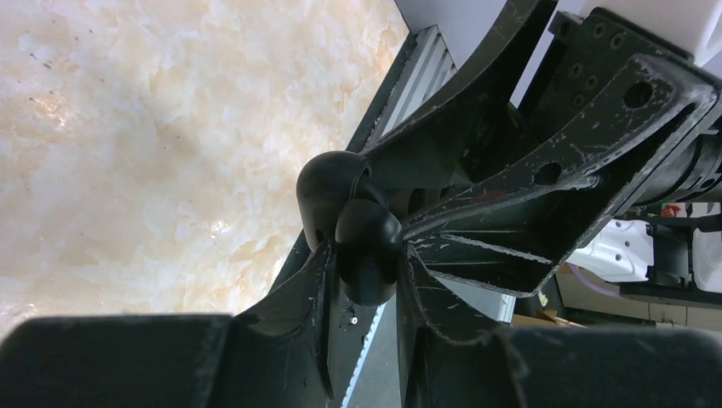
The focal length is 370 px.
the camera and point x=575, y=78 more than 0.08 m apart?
yep
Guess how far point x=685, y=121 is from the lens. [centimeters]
10.4 cm
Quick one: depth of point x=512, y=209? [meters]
0.144 m
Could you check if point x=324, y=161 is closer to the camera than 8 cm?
nope
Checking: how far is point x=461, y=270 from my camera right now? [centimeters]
16.2 cm
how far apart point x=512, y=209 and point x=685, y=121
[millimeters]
59 mm
